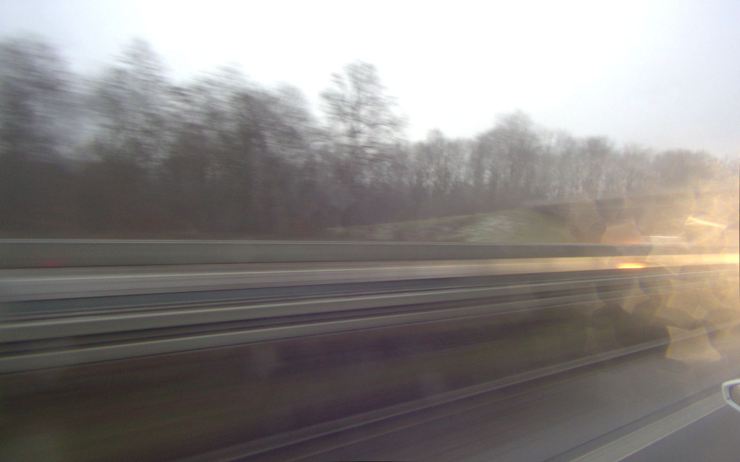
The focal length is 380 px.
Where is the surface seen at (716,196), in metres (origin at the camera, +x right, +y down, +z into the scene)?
(31.50, -3.23, 34.75)

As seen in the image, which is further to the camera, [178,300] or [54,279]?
[178,300]

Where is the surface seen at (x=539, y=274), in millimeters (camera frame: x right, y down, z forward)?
(2871, 669, 6532)

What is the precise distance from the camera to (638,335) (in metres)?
5.21

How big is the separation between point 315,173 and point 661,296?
4349cm

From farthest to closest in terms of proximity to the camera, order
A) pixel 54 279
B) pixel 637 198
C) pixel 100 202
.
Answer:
pixel 637 198, pixel 100 202, pixel 54 279

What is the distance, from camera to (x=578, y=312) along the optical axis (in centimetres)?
623

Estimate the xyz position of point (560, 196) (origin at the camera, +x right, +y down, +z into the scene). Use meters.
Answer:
(23.09, -4.48, 46.73)

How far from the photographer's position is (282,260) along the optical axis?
139 inches

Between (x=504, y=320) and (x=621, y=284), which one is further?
(x=621, y=284)

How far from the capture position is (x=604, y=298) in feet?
22.2

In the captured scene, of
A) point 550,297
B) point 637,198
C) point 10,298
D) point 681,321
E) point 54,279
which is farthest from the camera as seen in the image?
point 637,198

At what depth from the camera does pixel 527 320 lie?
5.67m

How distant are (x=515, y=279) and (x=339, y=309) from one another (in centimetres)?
292

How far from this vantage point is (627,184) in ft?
127

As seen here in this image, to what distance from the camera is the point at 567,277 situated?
20.4ft

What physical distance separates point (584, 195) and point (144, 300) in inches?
1914

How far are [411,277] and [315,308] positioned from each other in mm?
1918

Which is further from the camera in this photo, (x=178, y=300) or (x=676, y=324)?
(x=676, y=324)

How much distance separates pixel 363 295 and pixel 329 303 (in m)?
0.43

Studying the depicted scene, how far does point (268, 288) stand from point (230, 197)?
35143 mm

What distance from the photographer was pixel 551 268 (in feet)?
21.8

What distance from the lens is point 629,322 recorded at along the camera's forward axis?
5708 mm
